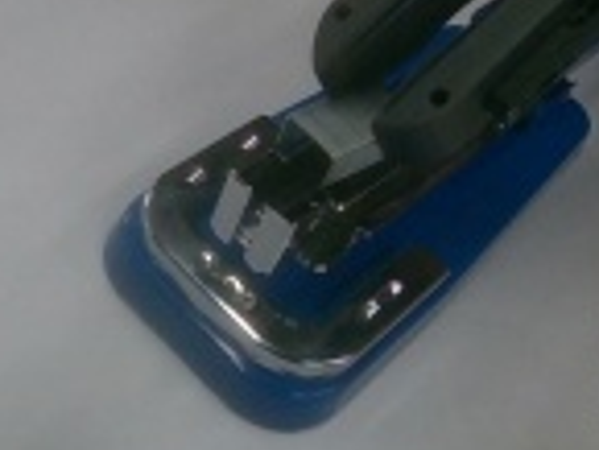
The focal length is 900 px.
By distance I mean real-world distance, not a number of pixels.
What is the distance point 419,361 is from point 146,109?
86 millimetres

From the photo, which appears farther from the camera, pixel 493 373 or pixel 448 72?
pixel 493 373

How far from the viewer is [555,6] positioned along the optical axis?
15.5 cm

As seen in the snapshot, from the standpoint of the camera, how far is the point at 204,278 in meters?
0.17

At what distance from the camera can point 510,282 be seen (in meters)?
0.22

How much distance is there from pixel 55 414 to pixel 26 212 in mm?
47

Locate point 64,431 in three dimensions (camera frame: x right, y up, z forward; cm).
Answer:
(-4.3, -3.8, 15.9)

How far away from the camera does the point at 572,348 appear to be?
0.21m

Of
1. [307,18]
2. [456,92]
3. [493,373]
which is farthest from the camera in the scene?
[307,18]

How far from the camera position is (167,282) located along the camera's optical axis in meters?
0.17

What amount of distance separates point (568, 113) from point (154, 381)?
0.444 feet

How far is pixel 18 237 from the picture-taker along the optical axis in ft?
0.59

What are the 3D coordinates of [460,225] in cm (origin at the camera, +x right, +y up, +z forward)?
(3.4, 0.0, 20.9)

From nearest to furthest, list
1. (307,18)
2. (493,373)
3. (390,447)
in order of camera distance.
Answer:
(390,447) → (493,373) → (307,18)

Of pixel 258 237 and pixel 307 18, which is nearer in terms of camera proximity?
pixel 258 237

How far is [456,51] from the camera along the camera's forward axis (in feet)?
0.51

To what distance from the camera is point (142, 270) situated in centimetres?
17.5

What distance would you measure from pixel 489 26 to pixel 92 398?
0.314ft

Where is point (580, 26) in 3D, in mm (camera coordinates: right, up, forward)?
(47, 34, 163)

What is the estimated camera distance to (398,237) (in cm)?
19.5

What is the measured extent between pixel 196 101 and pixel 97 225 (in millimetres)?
49

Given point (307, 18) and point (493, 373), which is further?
point (307, 18)

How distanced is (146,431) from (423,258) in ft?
0.22
